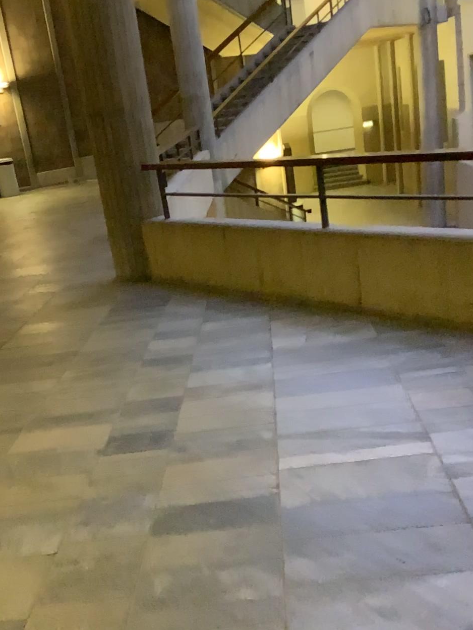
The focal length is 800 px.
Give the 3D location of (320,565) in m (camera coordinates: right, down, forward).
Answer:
(0.25, 0.75, 2.37)

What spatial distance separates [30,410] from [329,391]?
4.93 feet

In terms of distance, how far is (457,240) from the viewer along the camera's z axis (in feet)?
14.2

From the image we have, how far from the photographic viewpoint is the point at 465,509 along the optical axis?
2559 mm

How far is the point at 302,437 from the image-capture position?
326cm

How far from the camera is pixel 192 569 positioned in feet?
8.03

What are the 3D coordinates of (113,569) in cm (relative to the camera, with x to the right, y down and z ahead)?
(-39, 81, 251)

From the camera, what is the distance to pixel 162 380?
13.7 ft

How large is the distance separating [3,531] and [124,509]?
43cm

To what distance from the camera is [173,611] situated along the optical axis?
2.25 m

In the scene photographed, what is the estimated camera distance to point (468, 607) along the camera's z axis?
2091mm

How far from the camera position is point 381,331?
462 cm

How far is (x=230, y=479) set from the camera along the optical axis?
300 centimetres

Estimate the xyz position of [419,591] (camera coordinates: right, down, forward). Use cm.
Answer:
(51, 77, 218)
